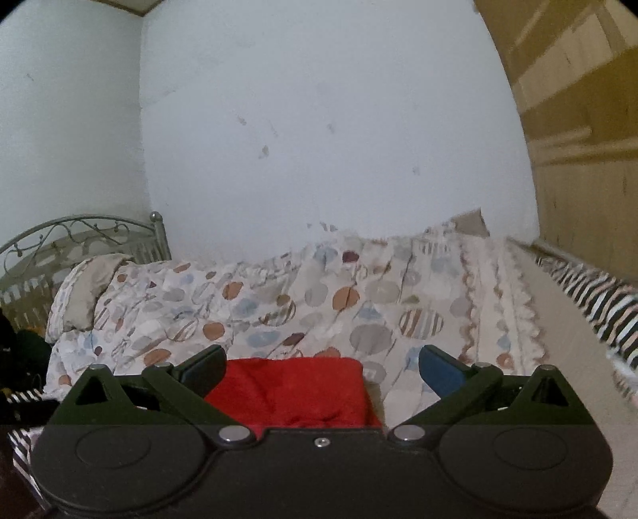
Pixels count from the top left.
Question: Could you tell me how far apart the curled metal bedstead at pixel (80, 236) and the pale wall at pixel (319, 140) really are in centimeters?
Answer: 144.2 centimetres

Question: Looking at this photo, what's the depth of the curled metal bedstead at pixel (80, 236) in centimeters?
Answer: 125.8 centimetres

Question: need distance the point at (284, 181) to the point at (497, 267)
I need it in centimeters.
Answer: 125.4 centimetres

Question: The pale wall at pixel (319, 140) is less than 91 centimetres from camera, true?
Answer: No

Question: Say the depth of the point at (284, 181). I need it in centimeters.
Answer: 155.5 centimetres

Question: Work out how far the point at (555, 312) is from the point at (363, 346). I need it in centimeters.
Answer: 33.9 centimetres

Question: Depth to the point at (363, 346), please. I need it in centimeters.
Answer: 46.1 centimetres

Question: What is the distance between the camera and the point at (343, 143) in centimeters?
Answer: 140.9 centimetres

